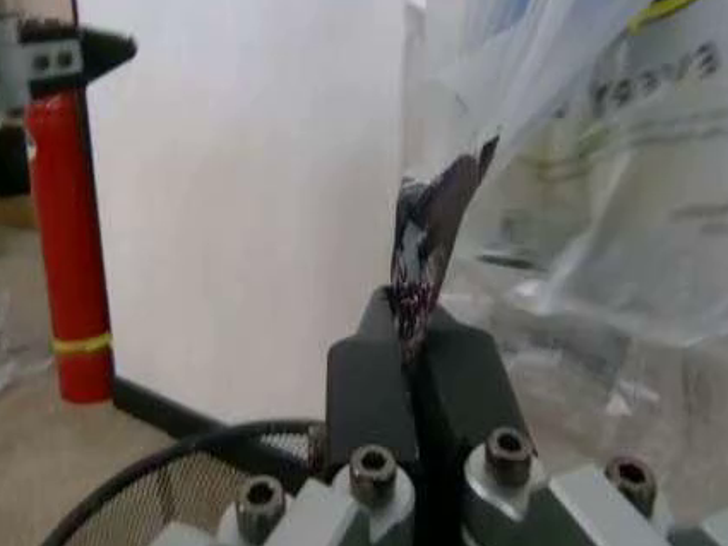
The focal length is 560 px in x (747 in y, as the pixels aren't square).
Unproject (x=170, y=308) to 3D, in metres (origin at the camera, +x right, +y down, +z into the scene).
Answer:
(-0.302, 0.042, 0.853)

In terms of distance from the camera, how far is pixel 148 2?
2.544 ft

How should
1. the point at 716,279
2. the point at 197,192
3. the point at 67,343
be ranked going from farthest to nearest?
the point at 67,343, the point at 197,192, the point at 716,279

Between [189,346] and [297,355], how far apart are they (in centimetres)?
21.2

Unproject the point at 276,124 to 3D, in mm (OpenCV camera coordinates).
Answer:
(-108, -137, 691)

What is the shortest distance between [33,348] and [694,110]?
1.22 metres

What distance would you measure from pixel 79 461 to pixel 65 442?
63mm

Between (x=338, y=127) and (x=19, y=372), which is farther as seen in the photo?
(x=19, y=372)

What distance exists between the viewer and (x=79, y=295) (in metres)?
0.95

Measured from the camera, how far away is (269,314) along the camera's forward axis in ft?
2.44

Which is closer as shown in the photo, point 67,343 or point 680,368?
point 680,368

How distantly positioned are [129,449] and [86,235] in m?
0.29

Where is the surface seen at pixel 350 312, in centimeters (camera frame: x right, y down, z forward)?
(-1.7, 3.6, 67.4)

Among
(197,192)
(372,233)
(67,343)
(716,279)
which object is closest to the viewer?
(716,279)

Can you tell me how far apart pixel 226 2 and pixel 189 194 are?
0.675ft

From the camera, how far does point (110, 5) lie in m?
0.82

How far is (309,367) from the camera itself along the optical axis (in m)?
0.72

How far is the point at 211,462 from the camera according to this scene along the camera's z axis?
0.36 m

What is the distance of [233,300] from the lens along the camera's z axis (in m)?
0.78

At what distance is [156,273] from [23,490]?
30.3 cm

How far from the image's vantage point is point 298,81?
0.66 metres

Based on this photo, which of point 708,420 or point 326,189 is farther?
point 326,189

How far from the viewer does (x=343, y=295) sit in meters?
0.68
